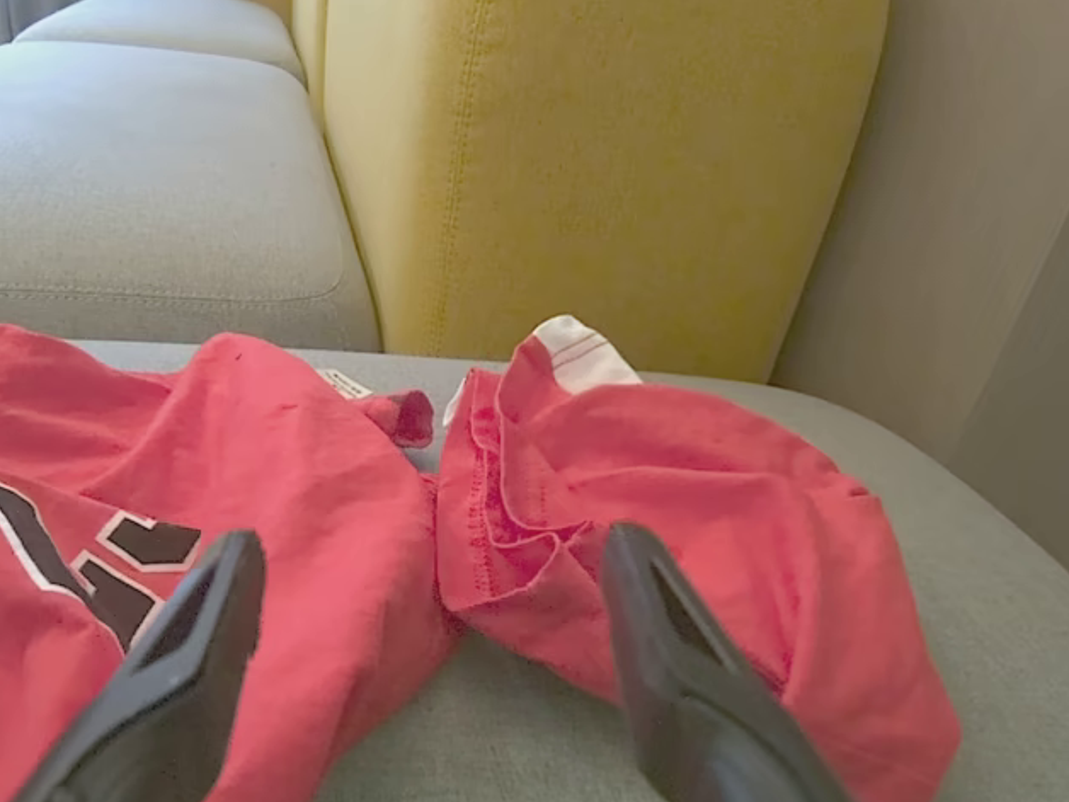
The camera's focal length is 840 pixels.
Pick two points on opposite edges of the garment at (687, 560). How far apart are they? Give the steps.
Real span ≈ 17.0 cm
Edge pixels: (445, 435), (946, 694)
Apparent span = √((946 - 445)² + (694 - 435)²) = 564 px
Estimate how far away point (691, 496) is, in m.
0.27
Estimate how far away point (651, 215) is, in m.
0.57
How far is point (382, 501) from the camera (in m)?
0.26
